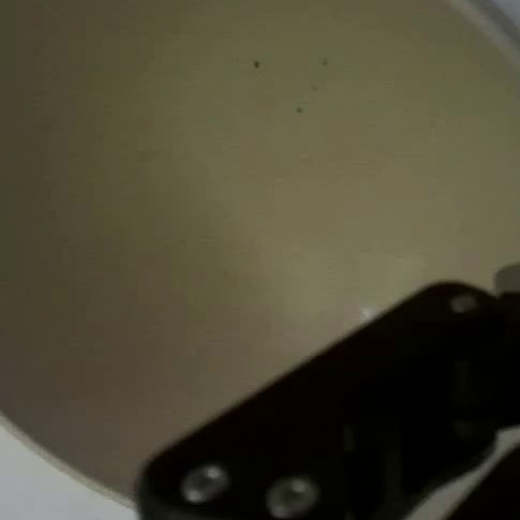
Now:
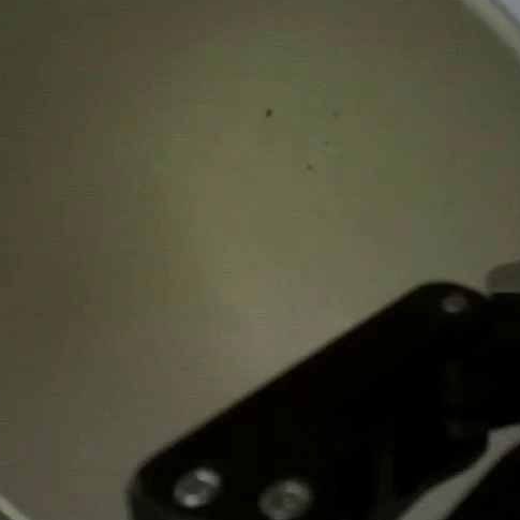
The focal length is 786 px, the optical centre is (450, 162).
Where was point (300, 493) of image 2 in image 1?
on the gripper
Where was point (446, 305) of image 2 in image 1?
on the gripper
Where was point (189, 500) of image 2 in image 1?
on the gripper
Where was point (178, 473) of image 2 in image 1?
on the gripper
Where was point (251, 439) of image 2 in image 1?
on the gripper
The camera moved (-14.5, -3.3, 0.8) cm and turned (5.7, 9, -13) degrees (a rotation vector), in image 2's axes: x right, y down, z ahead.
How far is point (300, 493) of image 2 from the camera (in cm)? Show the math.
In image 1: it moves with the camera, so can't triangulate
Estimated depth ≈ 8.6 cm
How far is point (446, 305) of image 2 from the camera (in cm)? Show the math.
In image 1: it moves with the camera, so can't triangulate
Estimated depth ≈ 11.9 cm
